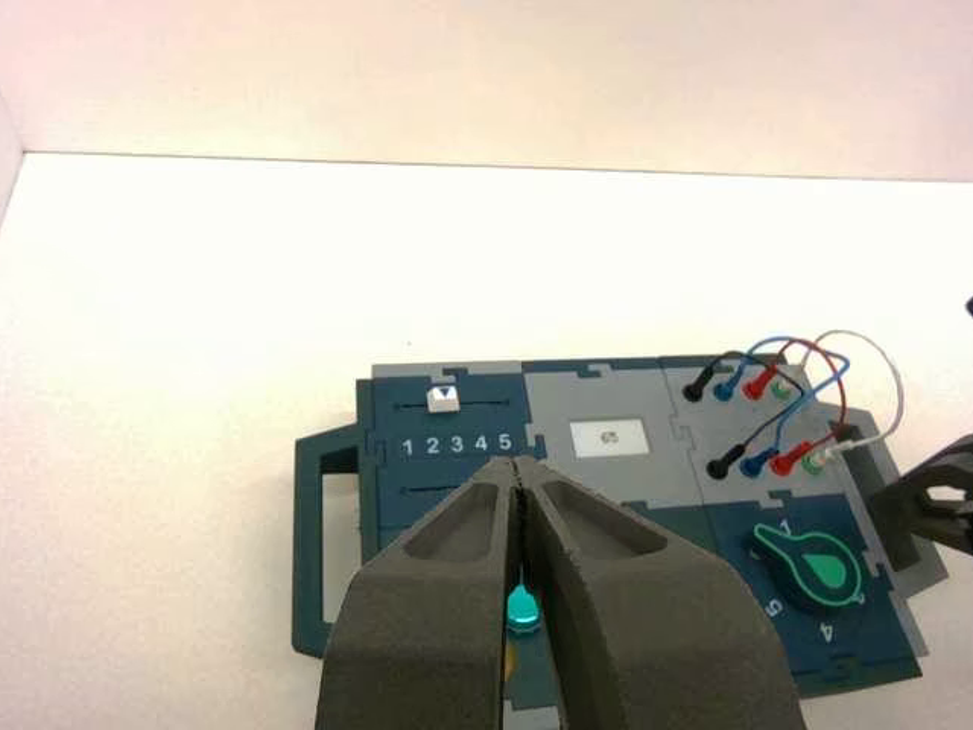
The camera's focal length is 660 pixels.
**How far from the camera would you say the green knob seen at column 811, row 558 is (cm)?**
about 37.3 cm

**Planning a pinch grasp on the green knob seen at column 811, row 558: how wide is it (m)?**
about 0.051 m

